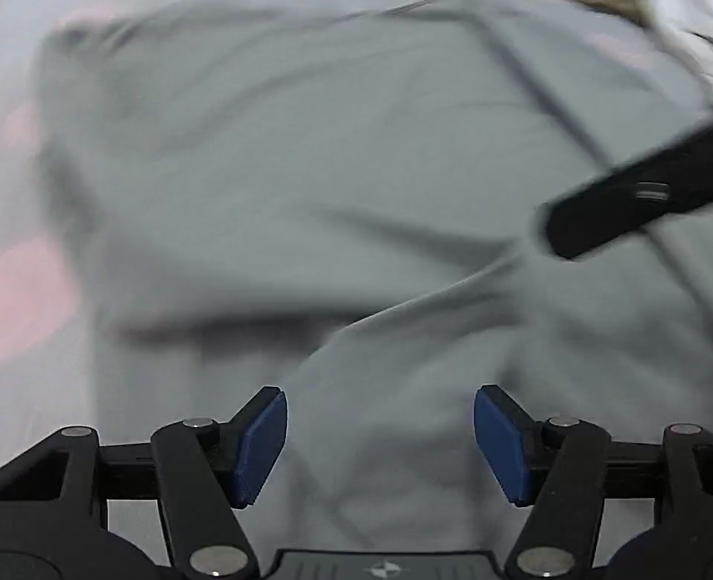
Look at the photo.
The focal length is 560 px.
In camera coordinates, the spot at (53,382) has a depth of 20.8 centimetres.
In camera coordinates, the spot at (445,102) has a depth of 36.0 centimetres.
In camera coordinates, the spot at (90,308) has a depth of 23.2 centimetres.
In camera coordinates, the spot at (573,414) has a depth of 22.2 centimetres.
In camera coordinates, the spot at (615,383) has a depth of 23.3 centimetres.
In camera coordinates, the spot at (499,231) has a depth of 28.3 centimetres.
